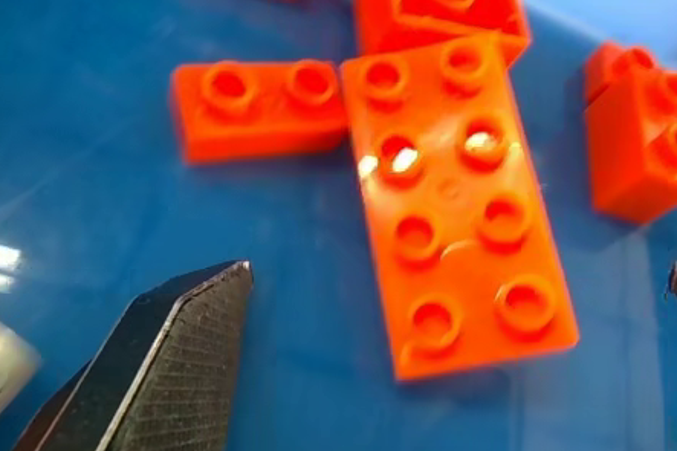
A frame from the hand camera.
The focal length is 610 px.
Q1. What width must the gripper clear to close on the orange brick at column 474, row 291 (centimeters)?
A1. Looks like 3.1 cm.

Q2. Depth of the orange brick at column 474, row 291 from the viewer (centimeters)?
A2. I'd estimate 10.5 cm.

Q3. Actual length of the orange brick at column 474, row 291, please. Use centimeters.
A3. Probably 6.1 cm.

